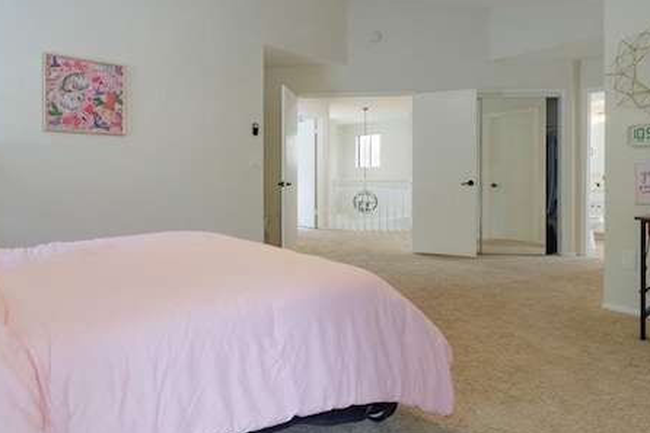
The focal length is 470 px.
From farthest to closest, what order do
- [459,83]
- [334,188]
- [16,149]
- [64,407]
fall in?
[334,188]
[459,83]
[16,149]
[64,407]

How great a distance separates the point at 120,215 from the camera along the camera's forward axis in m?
3.33

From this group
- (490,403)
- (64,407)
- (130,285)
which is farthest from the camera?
(490,403)

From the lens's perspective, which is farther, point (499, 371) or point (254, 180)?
point (254, 180)

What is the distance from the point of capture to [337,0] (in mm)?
4894

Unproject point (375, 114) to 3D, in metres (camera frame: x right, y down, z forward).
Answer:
(0.97, -1.99, 9.06)

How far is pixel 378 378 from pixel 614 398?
3.97 ft

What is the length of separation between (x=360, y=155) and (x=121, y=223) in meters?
7.33

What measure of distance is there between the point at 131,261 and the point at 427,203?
433cm

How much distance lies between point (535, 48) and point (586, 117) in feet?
3.43

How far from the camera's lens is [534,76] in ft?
17.4

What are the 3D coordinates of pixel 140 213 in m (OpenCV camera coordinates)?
(-1.37, -0.02, 3.43)

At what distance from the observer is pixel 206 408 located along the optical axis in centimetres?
116

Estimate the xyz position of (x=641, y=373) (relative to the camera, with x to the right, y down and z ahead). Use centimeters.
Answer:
(146, 72, 228)

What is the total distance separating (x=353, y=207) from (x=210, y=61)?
19.1 feet

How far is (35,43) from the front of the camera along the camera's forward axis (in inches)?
113

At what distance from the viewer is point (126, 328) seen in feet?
3.52

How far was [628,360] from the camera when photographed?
96.3 inches

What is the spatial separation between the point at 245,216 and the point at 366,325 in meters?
2.83

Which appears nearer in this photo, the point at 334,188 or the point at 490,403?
the point at 490,403

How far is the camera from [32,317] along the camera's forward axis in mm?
1076

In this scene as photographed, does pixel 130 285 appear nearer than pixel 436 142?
Yes

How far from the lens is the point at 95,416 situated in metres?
1.02
